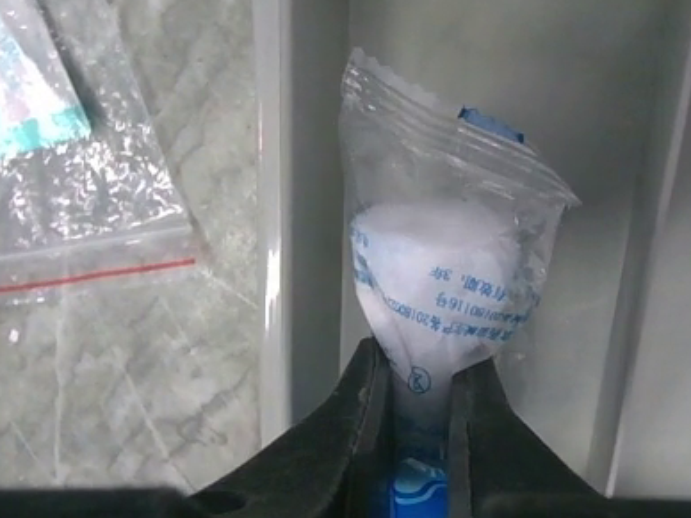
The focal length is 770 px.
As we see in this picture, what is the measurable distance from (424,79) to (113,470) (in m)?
0.143

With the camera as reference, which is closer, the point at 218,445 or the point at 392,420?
the point at 392,420

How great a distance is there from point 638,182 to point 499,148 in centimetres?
4.9

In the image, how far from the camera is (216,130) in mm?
180

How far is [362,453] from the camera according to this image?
8.9 cm

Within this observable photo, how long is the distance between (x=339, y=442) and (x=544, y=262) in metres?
0.050

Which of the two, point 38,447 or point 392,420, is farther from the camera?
point 38,447

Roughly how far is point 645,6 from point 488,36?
31 millimetres

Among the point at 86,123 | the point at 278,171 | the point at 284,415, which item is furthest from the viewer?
the point at 86,123

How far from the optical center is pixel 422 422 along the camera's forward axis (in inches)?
4.76

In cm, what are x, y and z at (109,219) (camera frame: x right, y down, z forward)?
(-5.6, -0.9, 19.6)

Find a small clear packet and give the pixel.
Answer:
(449,259)

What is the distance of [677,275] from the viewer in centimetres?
16.1

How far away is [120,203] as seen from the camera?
193 millimetres

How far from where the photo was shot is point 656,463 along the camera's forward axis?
18.0cm

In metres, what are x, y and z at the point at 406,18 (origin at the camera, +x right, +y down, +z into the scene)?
(0.013, -0.049, 0.158)

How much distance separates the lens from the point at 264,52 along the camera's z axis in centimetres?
13.4

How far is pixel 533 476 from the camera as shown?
0.266 ft
